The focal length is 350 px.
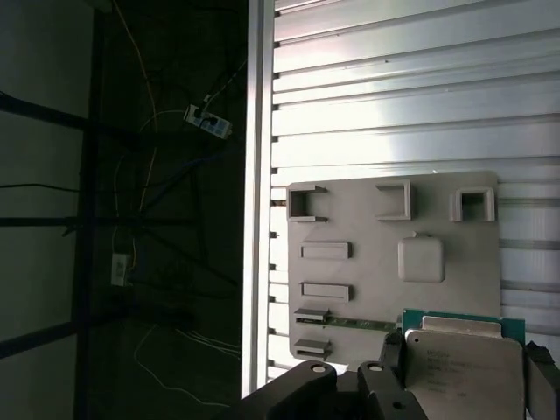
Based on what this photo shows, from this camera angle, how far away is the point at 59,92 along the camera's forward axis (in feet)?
4.85

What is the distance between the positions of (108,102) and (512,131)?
1814 mm

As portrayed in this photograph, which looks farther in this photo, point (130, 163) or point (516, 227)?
point (130, 163)

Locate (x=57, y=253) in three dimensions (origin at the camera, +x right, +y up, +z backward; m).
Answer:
(-0.969, -0.160, -1.507)

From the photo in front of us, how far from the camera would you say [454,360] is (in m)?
0.14

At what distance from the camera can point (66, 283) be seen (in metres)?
1.55

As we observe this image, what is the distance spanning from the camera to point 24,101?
1.35 m

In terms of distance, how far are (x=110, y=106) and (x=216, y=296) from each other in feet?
3.55

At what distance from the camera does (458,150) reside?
317 mm

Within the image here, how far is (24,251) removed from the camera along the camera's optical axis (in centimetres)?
137.7

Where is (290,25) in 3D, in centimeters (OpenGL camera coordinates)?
(1.4, 22.2, -40.0)

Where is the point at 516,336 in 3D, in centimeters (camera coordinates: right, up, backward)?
(9.9, -5.0, -14.3)

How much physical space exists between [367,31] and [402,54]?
0.149 ft

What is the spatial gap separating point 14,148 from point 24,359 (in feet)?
2.80

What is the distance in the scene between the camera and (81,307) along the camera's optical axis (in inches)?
63.43

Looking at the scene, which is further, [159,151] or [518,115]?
[159,151]

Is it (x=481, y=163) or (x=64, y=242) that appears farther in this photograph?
(x=64, y=242)

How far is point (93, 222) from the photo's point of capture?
1.65 meters

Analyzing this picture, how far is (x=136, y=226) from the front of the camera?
162.9 cm

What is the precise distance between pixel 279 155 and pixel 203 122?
113.1 cm

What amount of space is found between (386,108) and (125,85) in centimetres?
165.3
